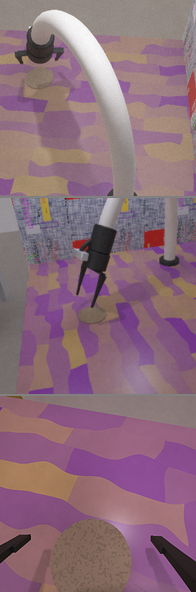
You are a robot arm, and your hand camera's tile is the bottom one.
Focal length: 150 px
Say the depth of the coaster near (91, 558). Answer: 0.179 metres
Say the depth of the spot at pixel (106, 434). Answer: 0.248 metres
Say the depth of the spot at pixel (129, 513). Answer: 0.196 metres
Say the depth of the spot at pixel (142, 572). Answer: 0.170 metres
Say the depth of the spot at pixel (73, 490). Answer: 0.219 metres
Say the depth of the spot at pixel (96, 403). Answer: 1.559 metres
